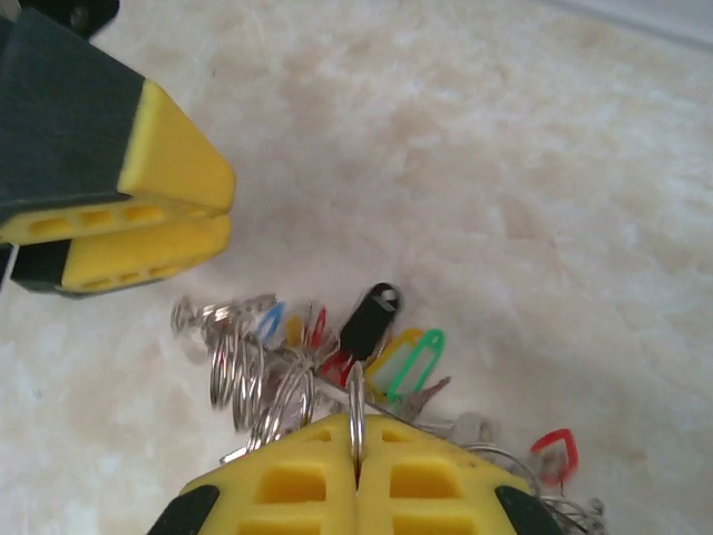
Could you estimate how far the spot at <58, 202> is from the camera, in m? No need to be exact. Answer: About 0.10 m
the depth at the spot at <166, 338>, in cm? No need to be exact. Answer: About 27 cm
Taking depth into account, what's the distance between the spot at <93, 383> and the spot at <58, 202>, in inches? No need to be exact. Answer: About 8 in
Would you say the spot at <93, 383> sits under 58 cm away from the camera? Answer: Yes
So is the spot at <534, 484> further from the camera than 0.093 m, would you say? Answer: Yes
